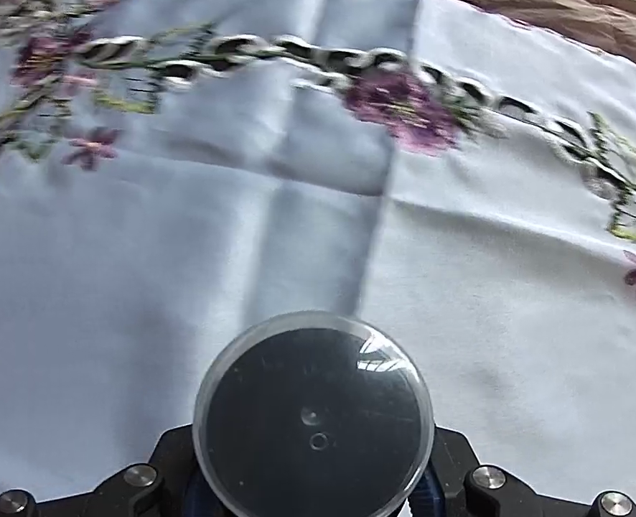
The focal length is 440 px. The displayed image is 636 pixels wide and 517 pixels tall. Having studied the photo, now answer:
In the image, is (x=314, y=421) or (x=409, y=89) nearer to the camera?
(x=314, y=421)

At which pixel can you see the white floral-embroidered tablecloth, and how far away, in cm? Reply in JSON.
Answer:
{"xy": [171, 239], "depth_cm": 16.5}

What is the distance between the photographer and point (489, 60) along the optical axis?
0.244 m

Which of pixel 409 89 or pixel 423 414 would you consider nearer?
pixel 423 414

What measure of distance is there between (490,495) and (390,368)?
0.033m

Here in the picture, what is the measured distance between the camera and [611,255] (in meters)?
0.175

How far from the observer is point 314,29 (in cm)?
24.6

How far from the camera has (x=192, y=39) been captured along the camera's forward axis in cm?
23.3

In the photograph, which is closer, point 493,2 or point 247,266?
point 247,266

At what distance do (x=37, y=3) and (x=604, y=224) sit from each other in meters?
0.430

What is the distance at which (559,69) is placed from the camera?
25.2cm

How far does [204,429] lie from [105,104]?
0.627 ft

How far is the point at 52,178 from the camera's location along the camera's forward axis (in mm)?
176

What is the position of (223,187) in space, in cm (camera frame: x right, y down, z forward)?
(-3.9, -3.0, 17.9)

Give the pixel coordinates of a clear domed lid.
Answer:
(311, 429)

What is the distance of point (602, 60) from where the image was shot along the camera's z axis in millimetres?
269

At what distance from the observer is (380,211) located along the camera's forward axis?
0.584ft

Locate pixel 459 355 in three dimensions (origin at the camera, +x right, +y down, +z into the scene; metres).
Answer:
(0.051, 0.034, 0.150)
